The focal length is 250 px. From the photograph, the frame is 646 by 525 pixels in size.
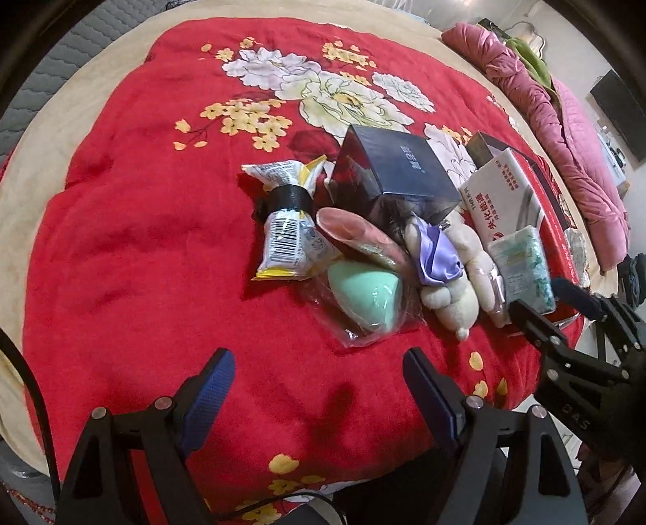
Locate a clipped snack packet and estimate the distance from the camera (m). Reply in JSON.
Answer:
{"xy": [287, 238], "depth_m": 0.151}

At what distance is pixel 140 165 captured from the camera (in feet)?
0.544

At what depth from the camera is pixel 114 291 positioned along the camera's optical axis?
128 millimetres

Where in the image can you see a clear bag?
[364,291]

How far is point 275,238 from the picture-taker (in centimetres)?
14.8

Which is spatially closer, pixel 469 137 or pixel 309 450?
pixel 309 450

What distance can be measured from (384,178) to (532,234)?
5.45 inches

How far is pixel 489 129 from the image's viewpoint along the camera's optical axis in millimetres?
377

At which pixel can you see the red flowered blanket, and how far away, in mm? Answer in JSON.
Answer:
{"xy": [140, 242], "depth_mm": 145}

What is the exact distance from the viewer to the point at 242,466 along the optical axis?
0.356ft

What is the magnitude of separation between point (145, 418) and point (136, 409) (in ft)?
0.277

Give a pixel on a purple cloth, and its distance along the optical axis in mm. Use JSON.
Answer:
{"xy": [436, 255], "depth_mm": 146}

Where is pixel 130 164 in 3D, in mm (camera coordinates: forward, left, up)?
(164, 172, 94)

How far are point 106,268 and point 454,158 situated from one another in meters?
0.387

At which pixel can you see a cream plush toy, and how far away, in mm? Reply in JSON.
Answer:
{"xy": [450, 295], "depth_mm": 162}

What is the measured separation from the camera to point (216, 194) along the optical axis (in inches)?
6.92

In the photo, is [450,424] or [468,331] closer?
[450,424]

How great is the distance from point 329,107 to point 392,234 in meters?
0.183

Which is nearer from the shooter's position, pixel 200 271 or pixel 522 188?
pixel 200 271

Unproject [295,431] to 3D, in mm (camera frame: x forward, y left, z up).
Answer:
(127, 17, -103)

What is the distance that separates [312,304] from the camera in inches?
6.45

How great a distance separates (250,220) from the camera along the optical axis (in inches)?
6.99

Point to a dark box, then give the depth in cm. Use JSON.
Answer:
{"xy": [397, 177], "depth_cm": 15.3}
